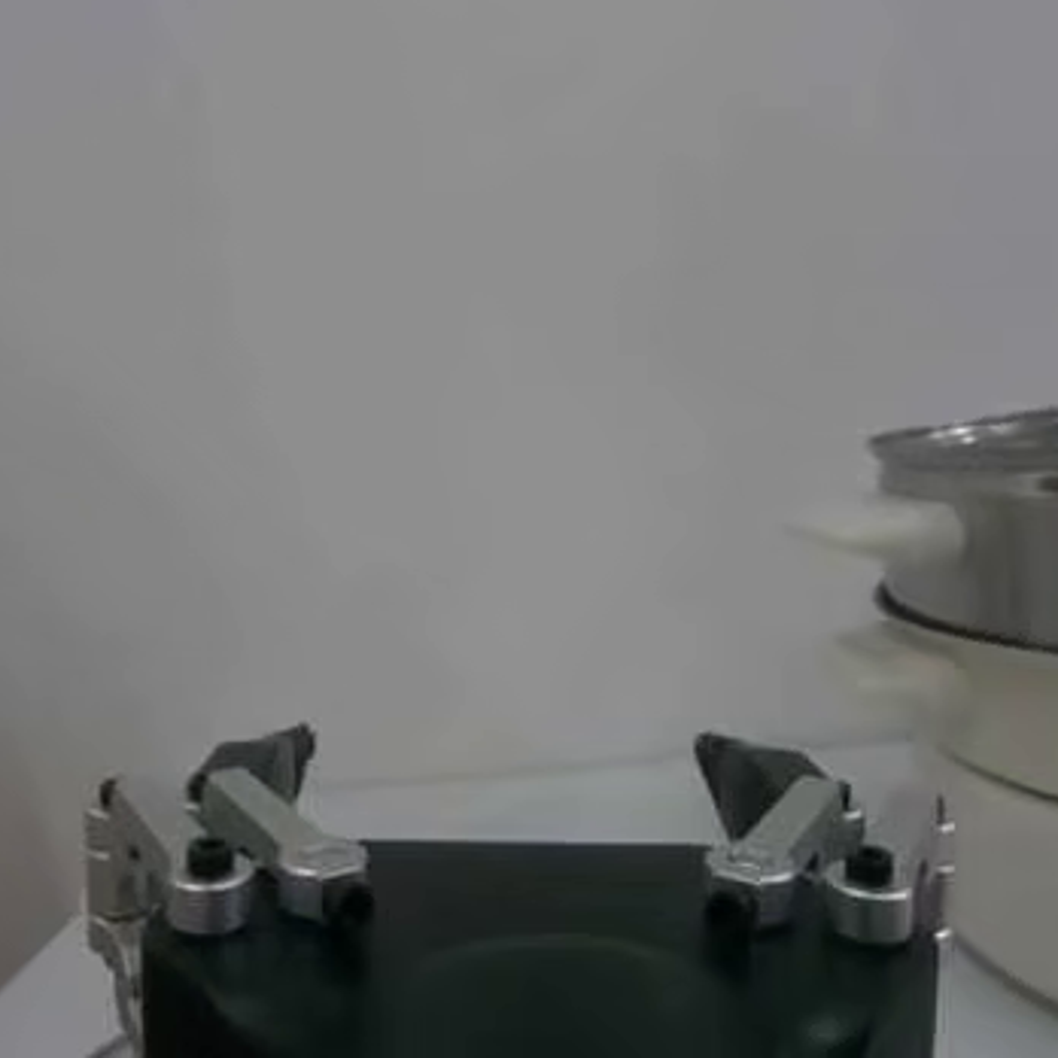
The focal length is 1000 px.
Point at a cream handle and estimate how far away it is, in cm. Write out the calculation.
Position in the image: (904, 530)
Opposite edges: (791, 530), (962, 530)
Span in pixels = 962 - 791 = 171 px
True span ≈ 6.9 cm
Distance from the camera = focal length * true span / span in pixels = 1000 * 6.9 / 171 = 40.4 cm
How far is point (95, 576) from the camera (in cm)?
72.2
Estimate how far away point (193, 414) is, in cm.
69.9
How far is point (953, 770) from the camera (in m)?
0.421
